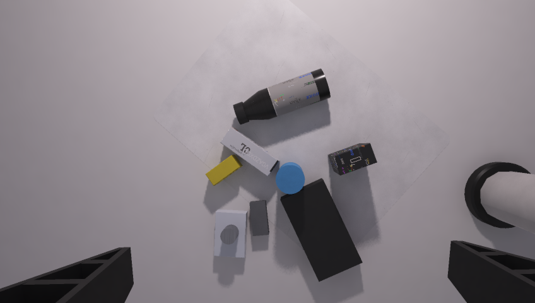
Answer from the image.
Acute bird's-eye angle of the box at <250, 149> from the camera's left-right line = 35°
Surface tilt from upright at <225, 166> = 90°
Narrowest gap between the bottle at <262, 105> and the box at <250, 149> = 1.0 centimeters
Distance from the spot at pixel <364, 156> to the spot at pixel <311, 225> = 12.3 centimeters
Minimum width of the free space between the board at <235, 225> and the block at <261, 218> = 0.6 centimeters
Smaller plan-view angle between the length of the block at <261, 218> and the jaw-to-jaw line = 85°
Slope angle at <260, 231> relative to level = 0°
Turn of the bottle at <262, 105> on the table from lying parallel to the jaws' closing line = 18°
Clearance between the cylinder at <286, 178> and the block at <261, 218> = 3.4 centimeters
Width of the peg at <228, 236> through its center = 2.2 centimeters
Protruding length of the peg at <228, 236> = 2.4 centimeters
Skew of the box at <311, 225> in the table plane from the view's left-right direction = 65°
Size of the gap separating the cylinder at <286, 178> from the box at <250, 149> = 0.7 centimeters
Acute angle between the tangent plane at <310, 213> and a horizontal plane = 0°
